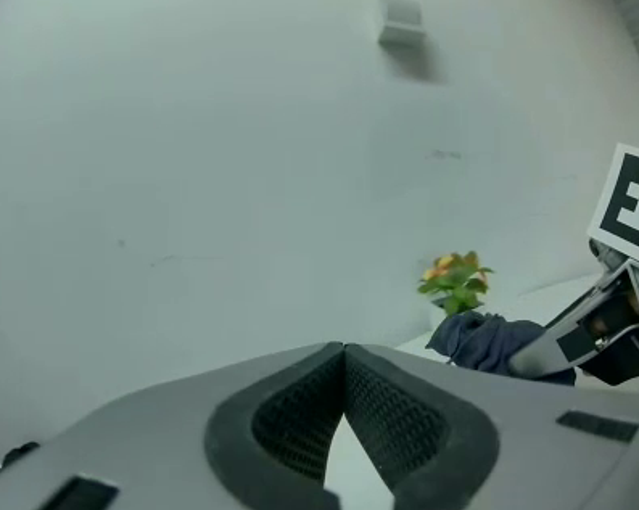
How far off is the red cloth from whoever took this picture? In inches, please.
Not in this picture
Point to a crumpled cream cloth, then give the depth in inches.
No crumpled cream cloth visible
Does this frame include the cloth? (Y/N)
Y
